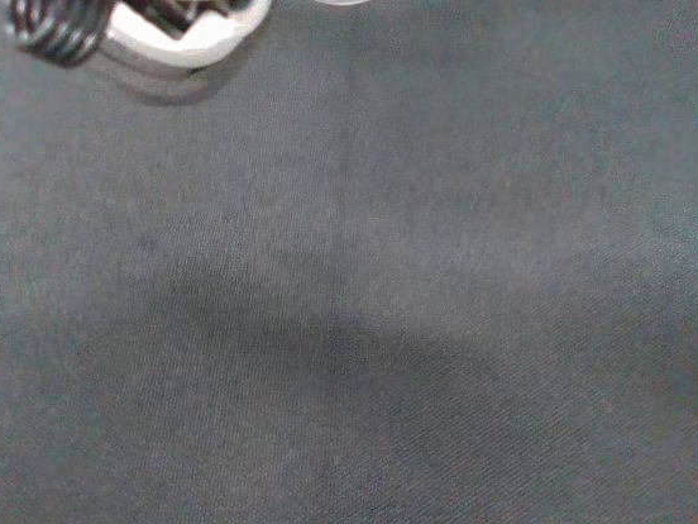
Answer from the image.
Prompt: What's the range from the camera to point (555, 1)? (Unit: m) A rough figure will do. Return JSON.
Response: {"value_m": 0.24}

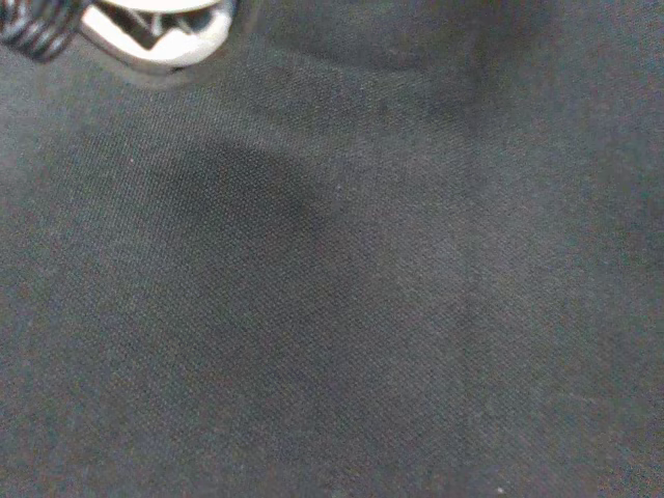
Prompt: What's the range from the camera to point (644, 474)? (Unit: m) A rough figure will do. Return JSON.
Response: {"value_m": 0.11}

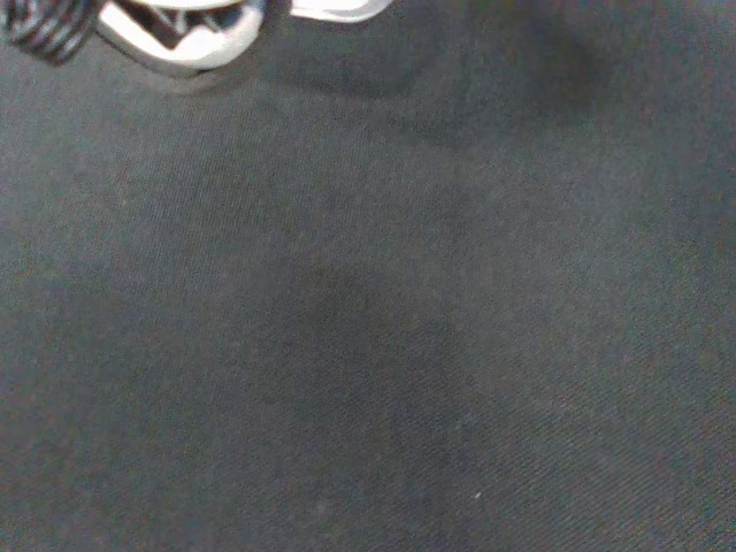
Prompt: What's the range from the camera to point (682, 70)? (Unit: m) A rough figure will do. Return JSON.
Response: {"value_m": 0.17}

